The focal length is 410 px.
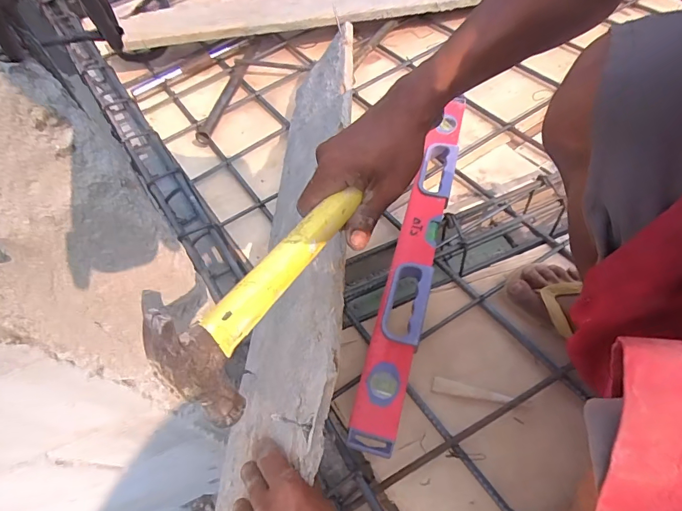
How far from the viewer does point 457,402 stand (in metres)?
0.528

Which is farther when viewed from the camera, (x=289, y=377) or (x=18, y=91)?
(x=289, y=377)

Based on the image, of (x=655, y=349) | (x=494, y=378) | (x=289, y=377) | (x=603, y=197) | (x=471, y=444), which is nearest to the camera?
(x=655, y=349)

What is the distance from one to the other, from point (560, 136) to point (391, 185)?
118 millimetres

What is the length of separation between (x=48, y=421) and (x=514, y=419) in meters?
0.534

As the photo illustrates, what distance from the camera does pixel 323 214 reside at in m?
0.302

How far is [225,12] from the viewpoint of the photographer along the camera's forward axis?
3.240 ft

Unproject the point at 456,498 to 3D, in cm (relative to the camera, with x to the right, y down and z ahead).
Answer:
(13.4, 28.4, 47.4)

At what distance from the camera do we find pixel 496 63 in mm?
330

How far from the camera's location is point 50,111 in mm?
209

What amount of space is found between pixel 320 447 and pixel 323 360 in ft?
0.219

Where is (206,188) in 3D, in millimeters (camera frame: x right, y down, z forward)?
(-254, -127, 768)

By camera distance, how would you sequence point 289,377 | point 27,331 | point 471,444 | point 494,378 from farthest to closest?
1. point 494,378
2. point 471,444
3. point 289,377
4. point 27,331

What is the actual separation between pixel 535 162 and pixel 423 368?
47.0 centimetres

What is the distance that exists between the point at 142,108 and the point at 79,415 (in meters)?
0.725

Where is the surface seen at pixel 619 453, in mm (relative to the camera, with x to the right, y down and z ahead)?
(72, 51, 105)

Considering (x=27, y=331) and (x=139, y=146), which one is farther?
(x=139, y=146)

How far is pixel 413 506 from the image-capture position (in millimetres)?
475

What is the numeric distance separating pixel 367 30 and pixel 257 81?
0.299 meters

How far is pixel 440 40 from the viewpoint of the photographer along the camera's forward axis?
105.5 centimetres

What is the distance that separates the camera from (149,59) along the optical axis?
999 millimetres

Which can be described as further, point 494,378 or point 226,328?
point 494,378

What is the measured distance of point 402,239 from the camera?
1.894ft
